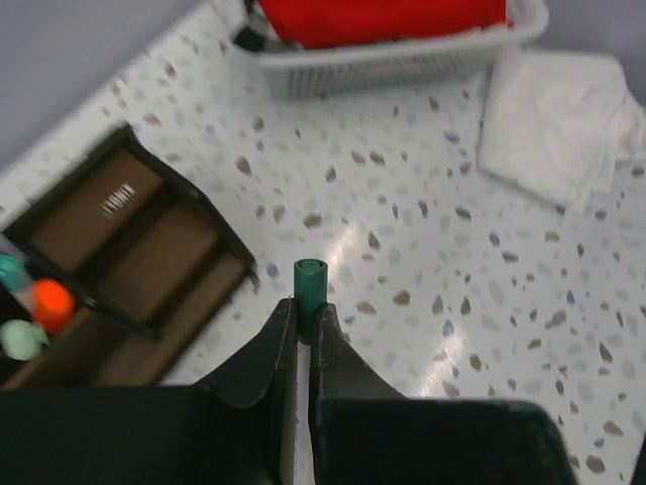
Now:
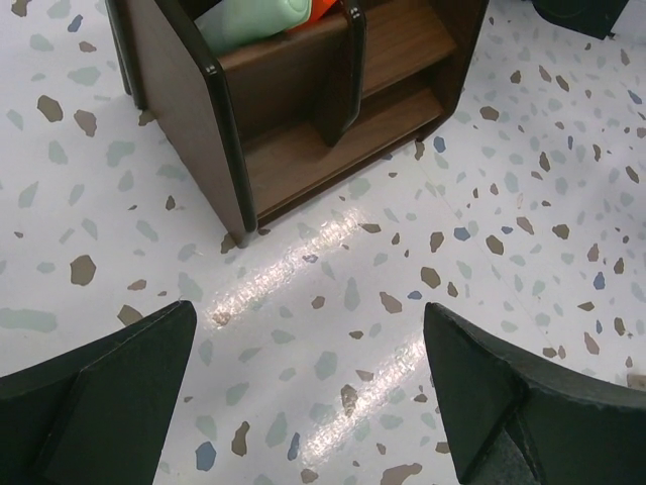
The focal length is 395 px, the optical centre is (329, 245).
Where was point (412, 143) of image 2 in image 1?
[247, 280]
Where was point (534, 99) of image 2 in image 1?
[352, 187]
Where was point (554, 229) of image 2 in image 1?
[395, 300]
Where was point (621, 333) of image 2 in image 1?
[479, 368]
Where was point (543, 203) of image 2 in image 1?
[379, 281]
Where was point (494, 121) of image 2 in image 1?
[318, 226]
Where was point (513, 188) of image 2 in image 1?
[348, 280]
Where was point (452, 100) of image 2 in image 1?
[246, 259]
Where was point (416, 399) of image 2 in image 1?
out of view
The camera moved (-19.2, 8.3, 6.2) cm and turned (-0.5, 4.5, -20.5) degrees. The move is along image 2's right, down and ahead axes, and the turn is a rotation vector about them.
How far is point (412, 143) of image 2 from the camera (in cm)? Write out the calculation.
Match in image 1: (247, 280)
Lens distortion: small
Corrected for the turn = (247, 280) rotated by (0.5, -4.5, 20.5) degrees = (208, 240)
Parallax in x = 208 - 412 = -204 px
Pixels from centre = 208 - 329 = -121 px
Depth = (focal length · move right - pixels from centre · move ahead) / parallax = (395 · (-19.2) - (-121) · 6.2) / (-204) = (-7584 - (-750.2)) / (-204) = -6833.8 / (-204) = 33.5 cm
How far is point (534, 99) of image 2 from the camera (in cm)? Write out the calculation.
Match in image 1: (352, 187)
Lens distortion: small
Corrected for the turn = (352, 187) rotated by (0.5, -4.5, 20.5) degrees = (341, 190)
Parallax in x = 341 - 534 = -193 px
Pixels from centre = 341 - 329 = 12 px
Depth = (focal length · move right - pixels from centre · move ahead) / parallax = (395 · (-19.2) - 12 · 6.2) / (-193) = (-7584 - 74.4) / (-193) = -7658.4 / (-193) = 39.7 cm
